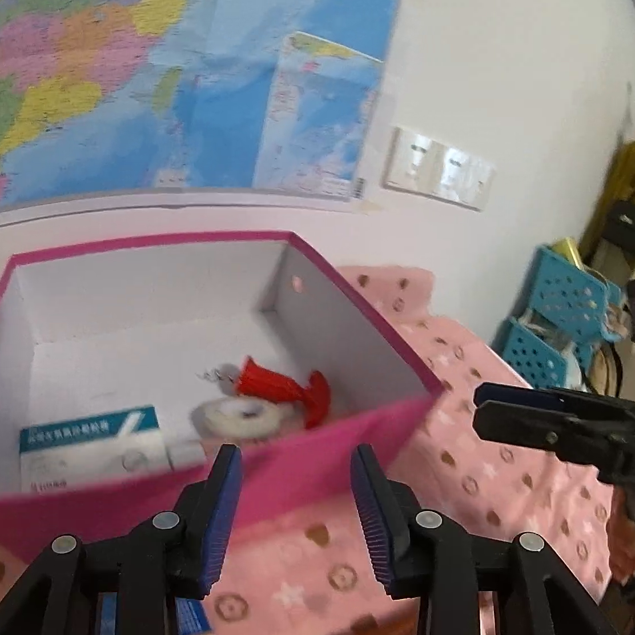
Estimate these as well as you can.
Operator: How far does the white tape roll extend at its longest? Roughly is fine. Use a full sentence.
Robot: The physical length of the white tape roll comes to roughly 6 centimeters.
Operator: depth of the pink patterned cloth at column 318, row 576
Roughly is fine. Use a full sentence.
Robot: The scene depth at the pink patterned cloth at column 318, row 576 is 21 centimeters.
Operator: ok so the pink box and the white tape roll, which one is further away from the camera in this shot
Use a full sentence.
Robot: Of the pair the pink box and the white tape roll, the one farther out is the pink box.
